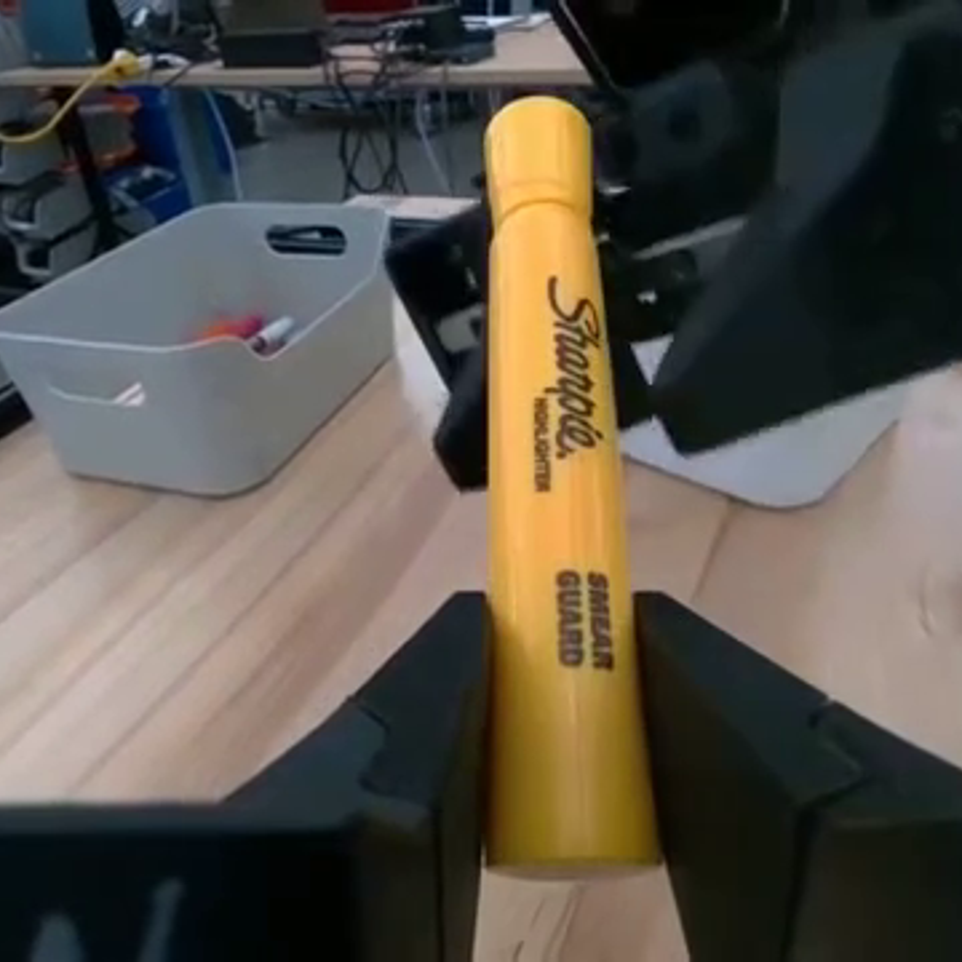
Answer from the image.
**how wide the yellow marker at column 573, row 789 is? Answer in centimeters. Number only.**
1.7

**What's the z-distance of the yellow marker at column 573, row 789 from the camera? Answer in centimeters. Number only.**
8.7

